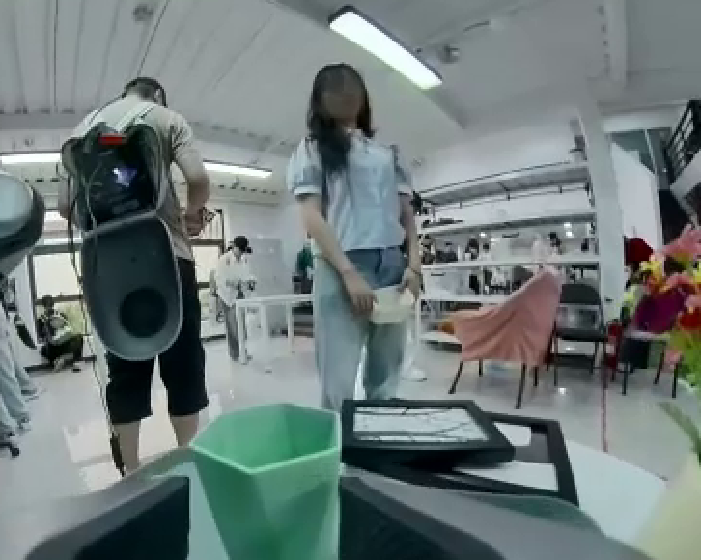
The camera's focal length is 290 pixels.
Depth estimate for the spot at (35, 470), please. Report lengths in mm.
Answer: about 693 mm
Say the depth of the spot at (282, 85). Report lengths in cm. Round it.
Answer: about 277 cm
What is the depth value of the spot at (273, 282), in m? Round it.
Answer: about 5.26 m
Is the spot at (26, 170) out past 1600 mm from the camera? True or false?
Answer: true
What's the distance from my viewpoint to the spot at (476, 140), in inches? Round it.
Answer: about 167 in
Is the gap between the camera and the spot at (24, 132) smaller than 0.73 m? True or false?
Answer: false
